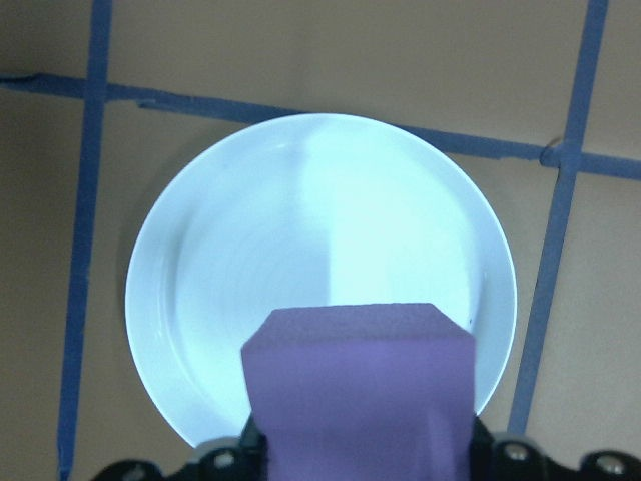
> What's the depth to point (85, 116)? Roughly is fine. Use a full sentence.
Judging by eye, point (85, 116) is 23 centimeters from the camera.
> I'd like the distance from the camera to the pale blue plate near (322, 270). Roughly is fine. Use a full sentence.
The depth of the pale blue plate near (322, 270) is 24 centimeters.
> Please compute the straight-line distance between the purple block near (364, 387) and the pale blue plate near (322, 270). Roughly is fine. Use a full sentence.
The Euclidean distance from the purple block near (364, 387) to the pale blue plate near (322, 270) measures 12 centimeters.
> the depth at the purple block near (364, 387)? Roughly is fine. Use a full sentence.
From the lens, the purple block near (364, 387) is about 12 centimeters away.
